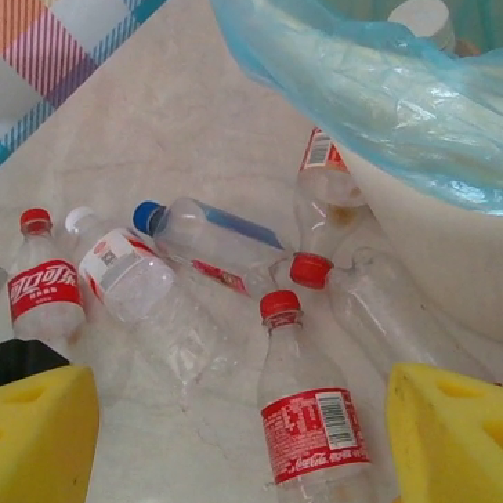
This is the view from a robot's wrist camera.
What's the remaining forward stroke to the white-capped bottle at (424, 18)?
=> 20.2 cm
in gripper-cam coordinates, is the white-capped bottle at (424, 18) an up move or a down move?
=> up
Relative to the gripper, is the white-capped bottle at (424, 18) on the left?
=> no
